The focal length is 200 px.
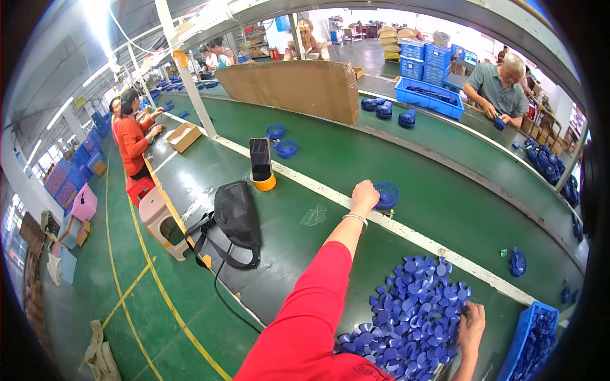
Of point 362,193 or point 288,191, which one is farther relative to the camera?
point 288,191

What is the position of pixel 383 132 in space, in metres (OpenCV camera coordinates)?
(0.367, -0.245, 0.760)

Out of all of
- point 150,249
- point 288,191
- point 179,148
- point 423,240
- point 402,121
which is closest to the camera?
point 423,240

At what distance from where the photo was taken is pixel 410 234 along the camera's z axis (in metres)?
0.460

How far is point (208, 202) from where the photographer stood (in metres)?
0.682

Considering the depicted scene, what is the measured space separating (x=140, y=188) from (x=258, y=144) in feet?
4.746

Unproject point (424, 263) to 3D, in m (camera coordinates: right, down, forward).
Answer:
(0.314, 0.187, 0.387)

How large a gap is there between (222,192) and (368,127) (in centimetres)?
66.0

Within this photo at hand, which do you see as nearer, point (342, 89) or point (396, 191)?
point (396, 191)

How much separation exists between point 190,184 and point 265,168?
1.329 feet

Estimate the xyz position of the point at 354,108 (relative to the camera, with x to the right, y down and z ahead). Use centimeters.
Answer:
(23.2, -33.4, 73.2)

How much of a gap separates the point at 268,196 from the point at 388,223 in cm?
38.8

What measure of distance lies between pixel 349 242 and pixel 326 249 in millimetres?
52

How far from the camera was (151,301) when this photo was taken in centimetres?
100.9

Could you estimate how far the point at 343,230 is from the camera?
38.9 cm

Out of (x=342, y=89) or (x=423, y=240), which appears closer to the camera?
(x=423, y=240)

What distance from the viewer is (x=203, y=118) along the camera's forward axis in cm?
85.9

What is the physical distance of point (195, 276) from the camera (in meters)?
1.162

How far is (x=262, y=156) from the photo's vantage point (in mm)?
626

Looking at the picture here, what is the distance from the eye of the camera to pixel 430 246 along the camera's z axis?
42.3cm

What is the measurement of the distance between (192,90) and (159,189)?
50.3cm

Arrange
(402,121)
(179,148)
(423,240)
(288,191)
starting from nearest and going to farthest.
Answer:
(423,240) → (288,191) → (402,121) → (179,148)

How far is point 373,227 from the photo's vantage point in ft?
1.655
